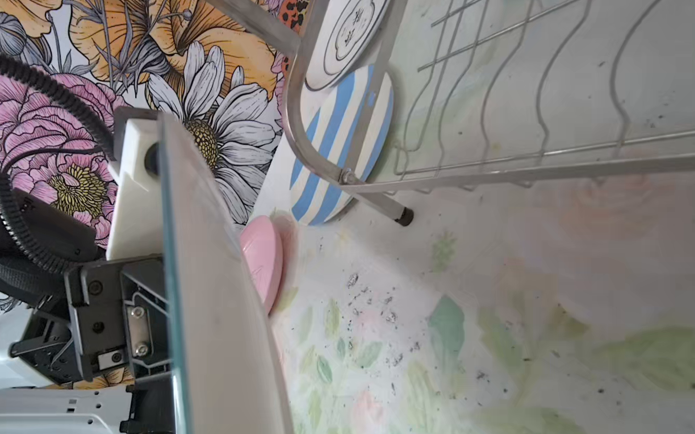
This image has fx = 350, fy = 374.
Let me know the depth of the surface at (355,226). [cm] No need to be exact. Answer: It's about 41cm away.
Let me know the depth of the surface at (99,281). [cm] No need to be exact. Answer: It's about 17cm away.
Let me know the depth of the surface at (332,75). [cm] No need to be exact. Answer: It's about 55cm away.
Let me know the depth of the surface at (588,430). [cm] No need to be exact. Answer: It's about 20cm away.
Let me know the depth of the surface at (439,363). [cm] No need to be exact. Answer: It's about 27cm away.
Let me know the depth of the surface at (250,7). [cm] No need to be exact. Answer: It's about 25cm away.
